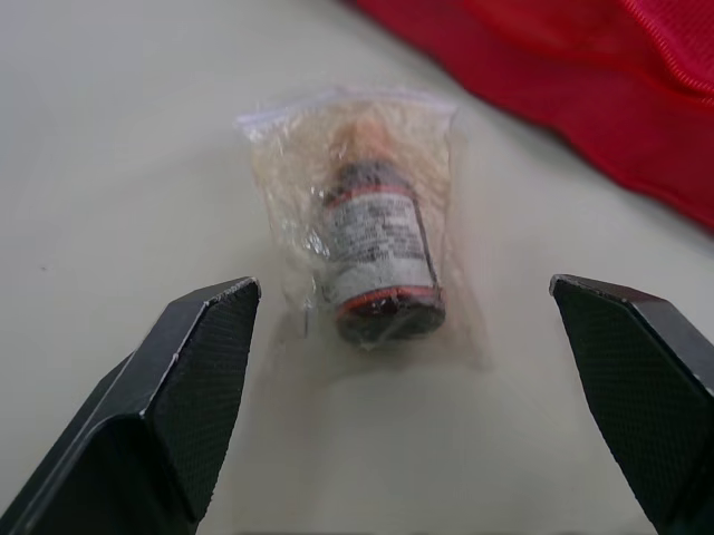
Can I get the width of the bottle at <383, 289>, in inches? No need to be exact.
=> 1 in.
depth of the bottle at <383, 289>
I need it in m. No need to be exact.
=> 0.10 m.
